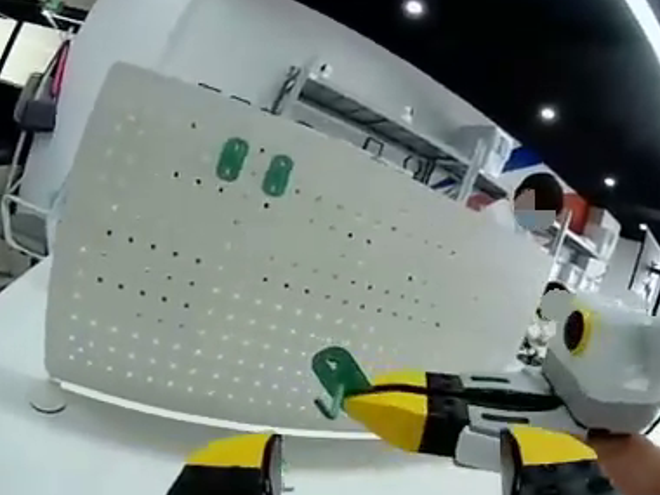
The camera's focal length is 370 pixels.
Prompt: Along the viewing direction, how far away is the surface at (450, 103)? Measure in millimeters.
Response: 3269 mm

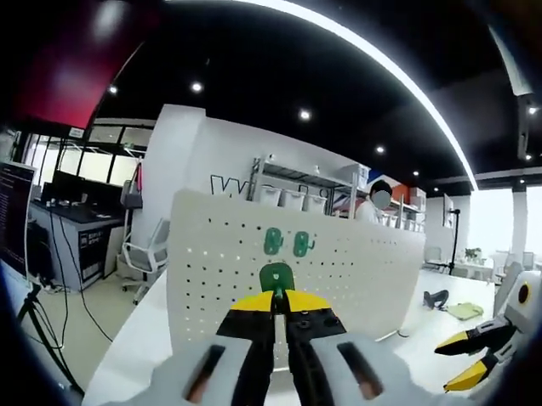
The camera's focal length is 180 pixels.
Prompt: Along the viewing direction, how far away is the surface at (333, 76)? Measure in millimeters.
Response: 1835 mm

